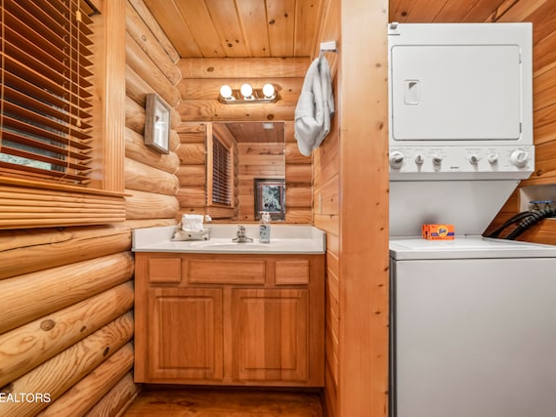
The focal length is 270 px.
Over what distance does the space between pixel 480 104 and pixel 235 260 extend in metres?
1.53

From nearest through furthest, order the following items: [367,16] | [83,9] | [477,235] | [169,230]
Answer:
[367,16] → [83,9] → [477,235] → [169,230]

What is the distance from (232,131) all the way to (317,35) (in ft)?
3.12

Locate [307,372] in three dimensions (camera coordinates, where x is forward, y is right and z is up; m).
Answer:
(1.60, 0.17, -0.98)

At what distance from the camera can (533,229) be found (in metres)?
1.49

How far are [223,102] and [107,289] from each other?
1639mm

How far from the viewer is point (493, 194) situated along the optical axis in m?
1.46

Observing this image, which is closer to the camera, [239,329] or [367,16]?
[367,16]

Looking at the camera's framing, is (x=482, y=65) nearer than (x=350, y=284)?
No

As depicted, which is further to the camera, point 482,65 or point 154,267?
point 154,267

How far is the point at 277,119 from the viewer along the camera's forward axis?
2.26 m

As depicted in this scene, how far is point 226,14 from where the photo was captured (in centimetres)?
183

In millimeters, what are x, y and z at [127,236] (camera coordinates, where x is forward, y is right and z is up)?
(1568, -886, -167)

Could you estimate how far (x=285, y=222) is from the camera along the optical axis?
2.26 m

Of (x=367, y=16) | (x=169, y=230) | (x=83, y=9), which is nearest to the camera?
(x=367, y=16)

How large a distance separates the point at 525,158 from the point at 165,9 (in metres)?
2.28

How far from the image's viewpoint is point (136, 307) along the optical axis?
5.29 feet

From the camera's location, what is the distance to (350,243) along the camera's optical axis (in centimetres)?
111

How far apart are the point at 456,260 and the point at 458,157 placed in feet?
1.71

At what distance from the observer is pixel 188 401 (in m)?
1.62

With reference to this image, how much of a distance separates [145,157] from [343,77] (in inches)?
53.0

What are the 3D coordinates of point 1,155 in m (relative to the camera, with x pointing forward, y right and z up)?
(0.99, -1.03, 0.20)

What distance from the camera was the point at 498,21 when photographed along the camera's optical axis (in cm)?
166
